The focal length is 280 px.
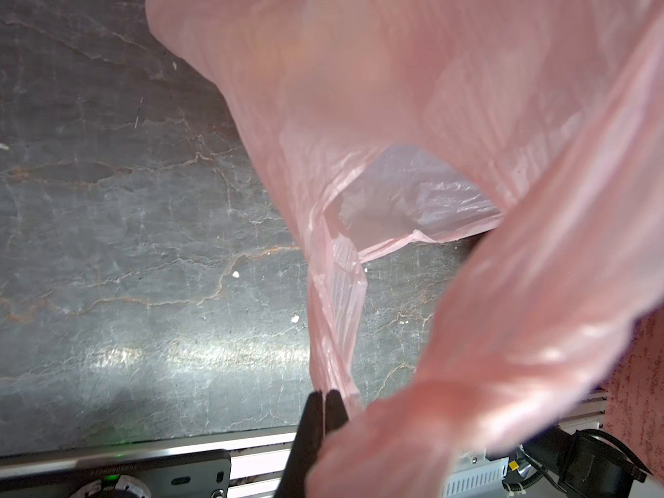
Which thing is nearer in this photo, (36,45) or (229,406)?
(36,45)

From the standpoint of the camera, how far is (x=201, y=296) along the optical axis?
0.869 ft

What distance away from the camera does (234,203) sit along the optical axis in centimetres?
27.2

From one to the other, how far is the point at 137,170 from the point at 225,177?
7.2 centimetres

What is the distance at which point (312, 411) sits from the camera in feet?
0.271

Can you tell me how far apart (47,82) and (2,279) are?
0.471ft

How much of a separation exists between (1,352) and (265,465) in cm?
25.2

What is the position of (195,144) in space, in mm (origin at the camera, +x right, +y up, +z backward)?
(-126, 90, -253)

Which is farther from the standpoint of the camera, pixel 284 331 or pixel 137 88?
pixel 284 331

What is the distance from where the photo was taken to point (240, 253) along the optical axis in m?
0.279

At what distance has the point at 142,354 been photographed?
246mm

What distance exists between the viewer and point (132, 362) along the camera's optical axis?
0.243 meters

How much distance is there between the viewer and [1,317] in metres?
0.203

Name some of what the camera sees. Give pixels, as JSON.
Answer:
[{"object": "bag", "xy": [403, 108]}]

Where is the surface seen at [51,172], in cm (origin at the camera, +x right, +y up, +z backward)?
(-21.8, 5.6, -21.0)

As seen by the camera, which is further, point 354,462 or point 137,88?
point 137,88

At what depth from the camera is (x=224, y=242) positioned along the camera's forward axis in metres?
0.271

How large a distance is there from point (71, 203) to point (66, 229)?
0.020 m
